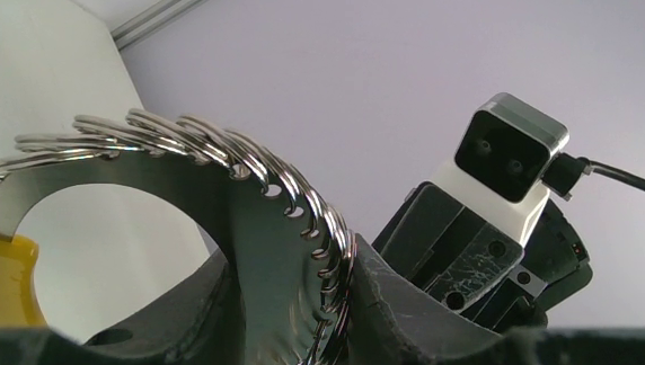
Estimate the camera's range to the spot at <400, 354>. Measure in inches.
2.7 in
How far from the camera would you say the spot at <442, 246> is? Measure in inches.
9.0 in
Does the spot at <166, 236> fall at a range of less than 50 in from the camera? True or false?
True
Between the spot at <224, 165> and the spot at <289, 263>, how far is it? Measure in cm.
3.0 cm
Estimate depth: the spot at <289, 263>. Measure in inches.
4.5 in
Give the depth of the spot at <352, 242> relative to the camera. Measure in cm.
13.2 cm
